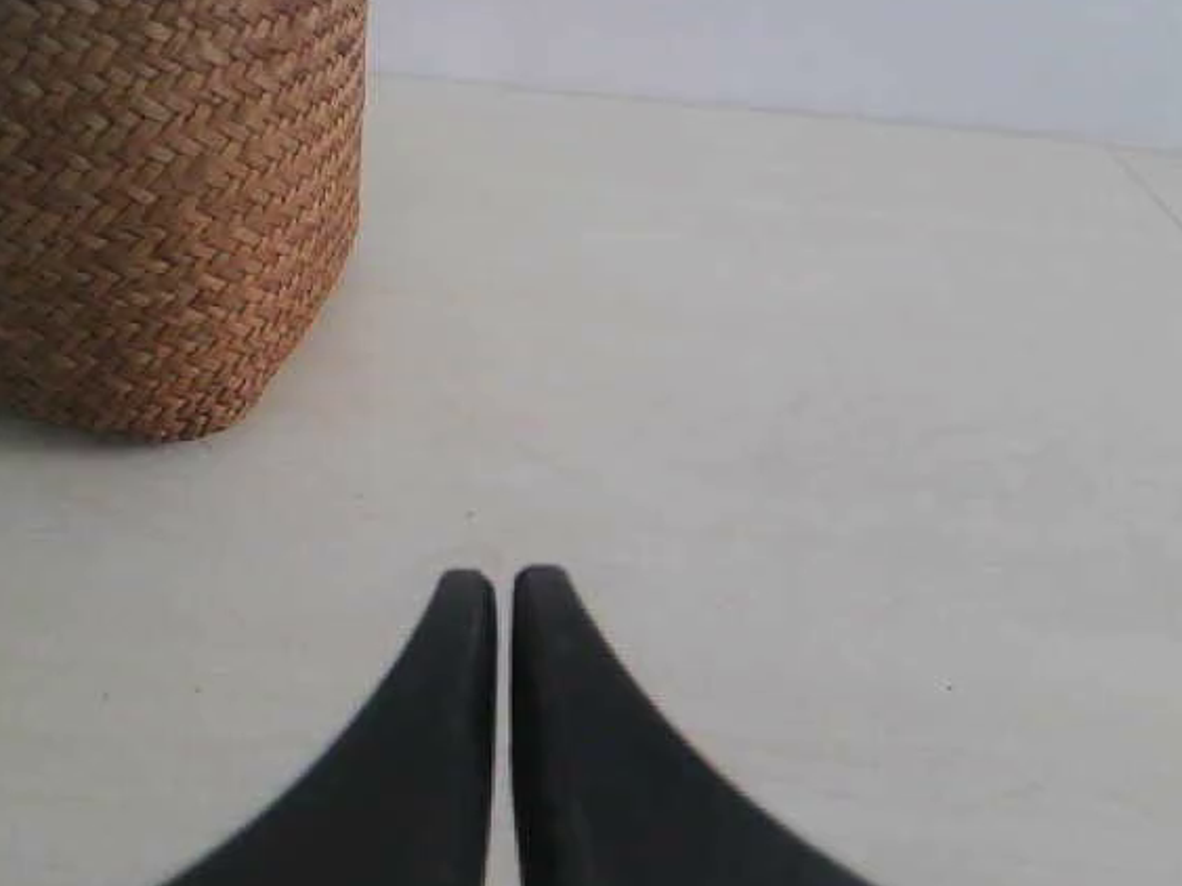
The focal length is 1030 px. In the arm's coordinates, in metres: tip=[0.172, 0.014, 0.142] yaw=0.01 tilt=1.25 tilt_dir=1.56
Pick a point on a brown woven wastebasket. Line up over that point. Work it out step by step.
Brown woven wastebasket: at (95, 177)
Where the gripper would land: below the picture
Gap right in the picture ≈ -0.112 m
Gap up in the picture ≈ 0.188 m
Picture right, in the arm's axes = (cos(yaw), sin(yaw)) = (cos(0.01), sin(0.01)) = (1.000, 0.010)
Picture up, in the arm's axes = (-sin(yaw), cos(yaw)) = (-0.010, 1.000)
Move = gap right · picture right + gap up · picture up = -0.112 · (1.000, 0.010) + 0.188 · (-0.010, 1.000) = (-0.114, 0.187) m
Target = tip + move = (0.172, 0.014) + (-0.114, 0.187) = (0.058, 0.201) m
Distance to move = √((-0.114)² + 0.187²) = 0.219 m
Lined up already (within 0.02 m)? 0.219 ≥ 0.02, so no
